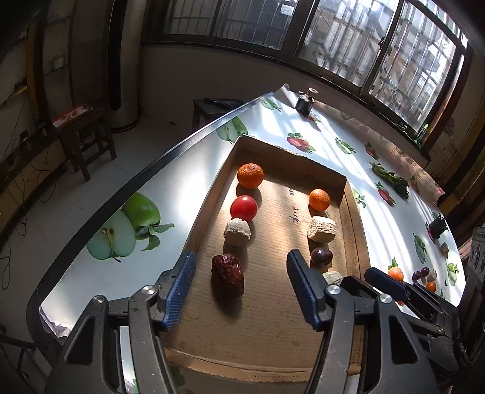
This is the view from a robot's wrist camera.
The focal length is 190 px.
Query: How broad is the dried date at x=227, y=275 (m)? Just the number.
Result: 0.029
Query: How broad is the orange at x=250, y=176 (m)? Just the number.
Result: 0.035
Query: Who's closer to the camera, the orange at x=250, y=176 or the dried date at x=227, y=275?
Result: dried date
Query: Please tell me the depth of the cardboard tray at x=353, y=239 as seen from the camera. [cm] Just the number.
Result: 22.7
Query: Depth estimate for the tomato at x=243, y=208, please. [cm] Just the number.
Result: 20.4
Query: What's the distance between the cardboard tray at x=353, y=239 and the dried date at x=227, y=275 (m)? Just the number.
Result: 0.186
